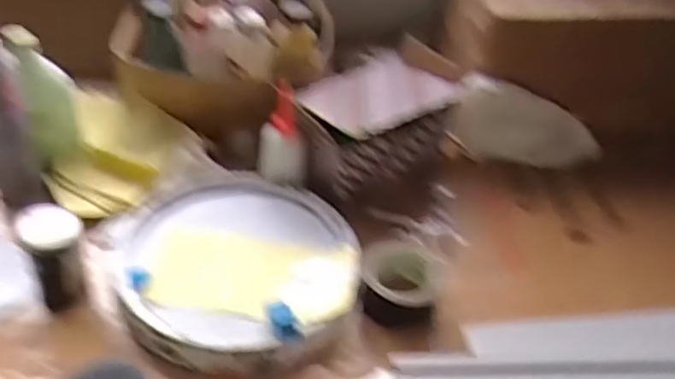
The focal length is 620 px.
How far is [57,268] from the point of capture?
0.70 m

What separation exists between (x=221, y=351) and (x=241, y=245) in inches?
6.30

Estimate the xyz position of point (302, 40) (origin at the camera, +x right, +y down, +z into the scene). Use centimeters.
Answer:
(-5.6, -23.4, 97.3)

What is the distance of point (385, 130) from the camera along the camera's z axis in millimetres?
875

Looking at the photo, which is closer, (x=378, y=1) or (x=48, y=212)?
(x=48, y=212)

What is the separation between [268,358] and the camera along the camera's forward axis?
0.68 metres

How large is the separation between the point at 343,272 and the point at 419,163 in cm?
32.6

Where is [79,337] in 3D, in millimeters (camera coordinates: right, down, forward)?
(-290, 167, 696)

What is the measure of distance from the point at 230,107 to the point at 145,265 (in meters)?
0.31

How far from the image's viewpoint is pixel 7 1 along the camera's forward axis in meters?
1.22

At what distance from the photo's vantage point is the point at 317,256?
2.528ft

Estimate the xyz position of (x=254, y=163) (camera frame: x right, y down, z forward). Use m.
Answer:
(-0.133, -0.042, 0.988)

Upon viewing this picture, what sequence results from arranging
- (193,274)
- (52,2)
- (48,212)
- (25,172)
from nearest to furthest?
1. (48,212)
2. (193,274)
3. (25,172)
4. (52,2)

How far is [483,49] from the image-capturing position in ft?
3.37

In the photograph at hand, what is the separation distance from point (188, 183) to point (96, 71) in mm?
586

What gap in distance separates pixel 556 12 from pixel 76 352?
0.95 meters

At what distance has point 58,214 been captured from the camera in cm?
69.0

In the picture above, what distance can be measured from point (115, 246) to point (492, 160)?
0.64m

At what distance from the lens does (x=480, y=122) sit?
1108mm

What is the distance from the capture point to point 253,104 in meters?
0.95

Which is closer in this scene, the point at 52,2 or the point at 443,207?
the point at 443,207

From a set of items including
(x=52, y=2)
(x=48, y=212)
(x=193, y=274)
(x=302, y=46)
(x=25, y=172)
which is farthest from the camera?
(x=52, y=2)

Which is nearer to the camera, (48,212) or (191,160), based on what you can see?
(48,212)
